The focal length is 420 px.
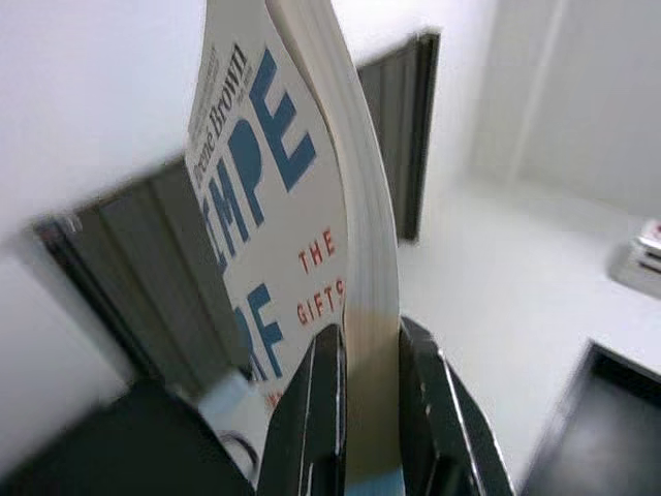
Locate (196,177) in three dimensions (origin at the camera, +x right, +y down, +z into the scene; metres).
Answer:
(-0.069, -0.035, 0.212)

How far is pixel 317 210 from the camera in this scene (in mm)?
111

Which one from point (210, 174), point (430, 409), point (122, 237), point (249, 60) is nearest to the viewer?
point (430, 409)

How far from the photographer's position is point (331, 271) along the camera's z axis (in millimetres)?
114

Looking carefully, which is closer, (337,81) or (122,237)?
(337,81)

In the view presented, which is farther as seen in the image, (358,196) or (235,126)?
(235,126)

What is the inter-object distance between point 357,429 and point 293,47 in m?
0.085

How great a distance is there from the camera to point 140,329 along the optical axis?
896 mm

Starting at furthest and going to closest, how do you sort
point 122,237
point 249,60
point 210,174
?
point 122,237, point 210,174, point 249,60

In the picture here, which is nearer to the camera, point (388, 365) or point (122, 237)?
point (388, 365)

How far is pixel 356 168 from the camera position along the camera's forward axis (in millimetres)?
94

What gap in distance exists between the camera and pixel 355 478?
0.088m

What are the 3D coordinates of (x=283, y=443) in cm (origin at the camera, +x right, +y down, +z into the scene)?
(-0.8, 3.3, 7.0)

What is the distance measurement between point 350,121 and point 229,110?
0.079m

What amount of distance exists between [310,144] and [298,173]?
0.045 ft

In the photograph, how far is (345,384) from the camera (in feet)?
0.282

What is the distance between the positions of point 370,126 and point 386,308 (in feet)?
0.132

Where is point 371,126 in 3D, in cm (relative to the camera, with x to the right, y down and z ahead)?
(0.8, -2.7, 9.3)

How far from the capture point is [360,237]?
9.4cm

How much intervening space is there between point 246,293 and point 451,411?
0.433ft

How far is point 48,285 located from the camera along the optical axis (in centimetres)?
76.0

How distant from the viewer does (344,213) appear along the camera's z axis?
0.097 meters

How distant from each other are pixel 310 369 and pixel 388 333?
0.065ft
